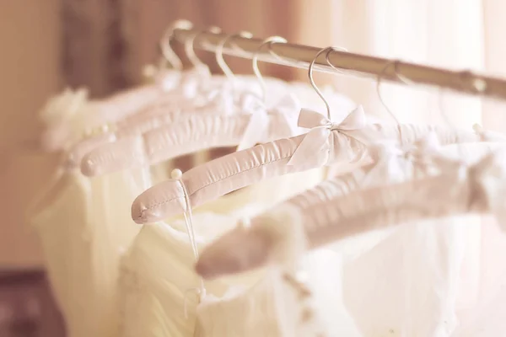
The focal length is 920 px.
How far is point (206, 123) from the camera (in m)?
0.987
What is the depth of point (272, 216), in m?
0.720
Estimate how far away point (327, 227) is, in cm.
72.3
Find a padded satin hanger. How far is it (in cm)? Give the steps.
Position in the image: (286, 158)
Edge pixels: (134, 201), (501, 136)
Size in pixels = sqrt((501 - 134)**2 + (201 - 136)**2) = 373 px
Actual size ~ 35.0 cm
Depth = focal length * actual size / size in pixels = 920 * 35.0 / 373 = 86.3 cm
